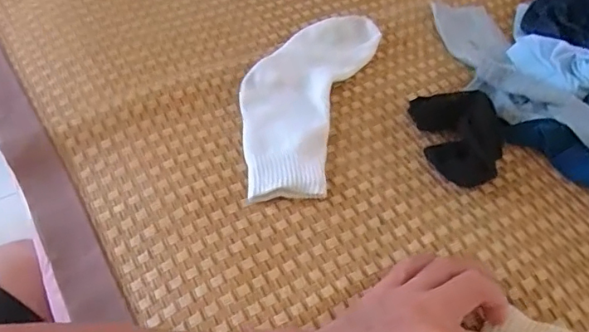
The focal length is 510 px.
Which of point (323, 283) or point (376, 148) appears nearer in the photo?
point (323, 283)

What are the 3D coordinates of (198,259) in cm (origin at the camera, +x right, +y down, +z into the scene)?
(-8.1, 7.9, 43.2)

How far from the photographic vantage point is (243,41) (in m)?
0.608

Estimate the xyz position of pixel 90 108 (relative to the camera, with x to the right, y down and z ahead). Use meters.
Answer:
(-0.209, -0.059, 0.523)

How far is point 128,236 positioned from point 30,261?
101 millimetres

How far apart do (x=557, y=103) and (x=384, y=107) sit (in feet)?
0.545

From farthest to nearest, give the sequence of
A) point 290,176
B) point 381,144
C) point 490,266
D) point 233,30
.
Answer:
point 233,30
point 381,144
point 290,176
point 490,266

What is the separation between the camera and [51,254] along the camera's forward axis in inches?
17.23

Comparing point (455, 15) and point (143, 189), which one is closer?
point (143, 189)

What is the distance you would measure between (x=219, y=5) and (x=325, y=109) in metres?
0.227

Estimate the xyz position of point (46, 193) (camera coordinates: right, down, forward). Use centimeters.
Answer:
(-22.9, 2.6, 47.4)

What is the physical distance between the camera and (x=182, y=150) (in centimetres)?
50.1

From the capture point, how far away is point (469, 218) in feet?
1.489

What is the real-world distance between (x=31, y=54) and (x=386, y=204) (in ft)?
1.455

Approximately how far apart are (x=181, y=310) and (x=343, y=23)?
0.367 meters

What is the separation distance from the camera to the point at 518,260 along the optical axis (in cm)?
42.6

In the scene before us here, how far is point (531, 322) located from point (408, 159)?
0.594 feet

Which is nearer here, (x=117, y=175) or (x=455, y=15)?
(x=117, y=175)

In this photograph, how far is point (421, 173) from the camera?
490 millimetres

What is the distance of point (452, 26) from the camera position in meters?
0.624

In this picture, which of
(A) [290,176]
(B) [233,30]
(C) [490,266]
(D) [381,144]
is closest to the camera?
(C) [490,266]

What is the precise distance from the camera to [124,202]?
0.467 metres

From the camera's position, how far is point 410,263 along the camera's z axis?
1.294 feet
